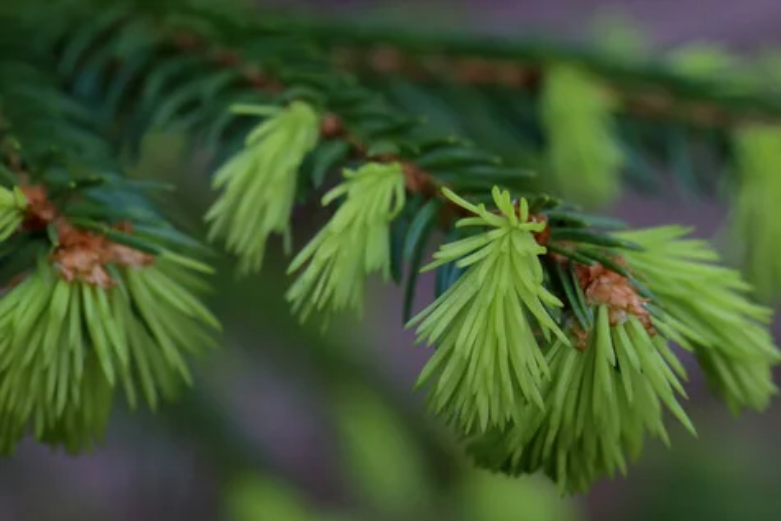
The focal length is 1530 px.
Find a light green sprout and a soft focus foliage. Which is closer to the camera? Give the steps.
Light green sprout: pixel (489, 319), depth ≈ 21.3 cm
Soft focus foliage: pixel (262, 181), depth ≈ 24.3 cm
Depths: 21.3 < 24.3
Answer: light green sprout
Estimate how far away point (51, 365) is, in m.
0.22
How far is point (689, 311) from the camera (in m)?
0.23
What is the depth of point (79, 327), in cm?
22.3
